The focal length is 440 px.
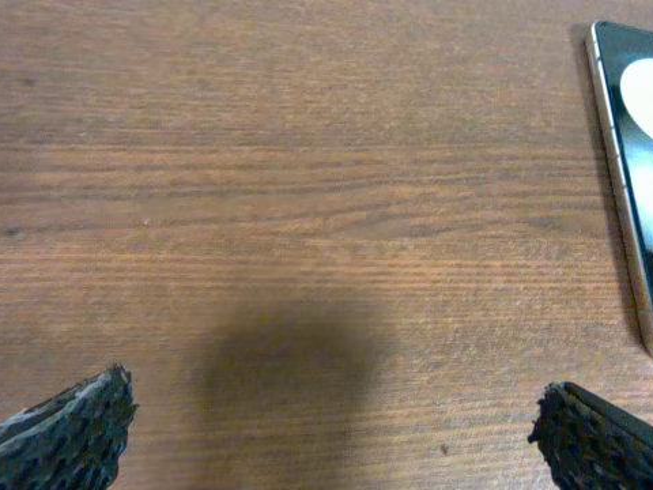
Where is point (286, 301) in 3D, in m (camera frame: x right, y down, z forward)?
(-0.012, 0.018, 0.139)

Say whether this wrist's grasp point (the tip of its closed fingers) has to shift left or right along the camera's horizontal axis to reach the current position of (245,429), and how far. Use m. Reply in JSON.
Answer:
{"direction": "left", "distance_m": 0.025}

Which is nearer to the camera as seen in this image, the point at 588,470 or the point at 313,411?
the point at 588,470

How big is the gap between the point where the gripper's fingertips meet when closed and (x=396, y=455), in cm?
4.3

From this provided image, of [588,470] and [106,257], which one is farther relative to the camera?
[106,257]

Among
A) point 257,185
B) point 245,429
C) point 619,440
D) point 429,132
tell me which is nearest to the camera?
point 619,440

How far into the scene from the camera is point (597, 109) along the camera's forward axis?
0.640ft

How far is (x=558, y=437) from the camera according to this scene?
91 millimetres

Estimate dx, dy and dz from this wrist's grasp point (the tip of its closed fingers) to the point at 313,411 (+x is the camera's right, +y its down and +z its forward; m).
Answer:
(-0.007, 0.014, 0.031)

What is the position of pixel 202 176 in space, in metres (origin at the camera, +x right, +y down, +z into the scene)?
(-0.042, -0.023, 0.153)

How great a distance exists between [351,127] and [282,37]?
52 millimetres

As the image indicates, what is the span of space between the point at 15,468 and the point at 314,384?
77 mm

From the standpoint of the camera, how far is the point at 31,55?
0.539ft

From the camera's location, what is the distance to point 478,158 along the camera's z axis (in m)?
0.17

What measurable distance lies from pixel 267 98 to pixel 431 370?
0.379 ft

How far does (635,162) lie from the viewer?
175 millimetres

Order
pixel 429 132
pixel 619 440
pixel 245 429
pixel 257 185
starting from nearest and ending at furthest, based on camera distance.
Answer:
pixel 619 440 → pixel 245 429 → pixel 257 185 → pixel 429 132

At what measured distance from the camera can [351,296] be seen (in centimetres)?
14.2

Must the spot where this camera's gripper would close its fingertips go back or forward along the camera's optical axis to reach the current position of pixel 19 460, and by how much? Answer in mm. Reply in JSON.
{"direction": "back", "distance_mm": 29}

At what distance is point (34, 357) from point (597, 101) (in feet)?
0.77

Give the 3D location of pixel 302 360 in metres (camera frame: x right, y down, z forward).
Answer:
(-0.007, 0.034, 0.132)

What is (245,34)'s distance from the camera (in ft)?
0.60

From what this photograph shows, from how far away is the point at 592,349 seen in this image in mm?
146

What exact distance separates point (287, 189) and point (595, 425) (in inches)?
4.41

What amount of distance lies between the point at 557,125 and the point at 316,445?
0.532 ft

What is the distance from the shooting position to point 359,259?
148 millimetres

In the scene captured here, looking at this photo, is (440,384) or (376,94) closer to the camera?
(440,384)
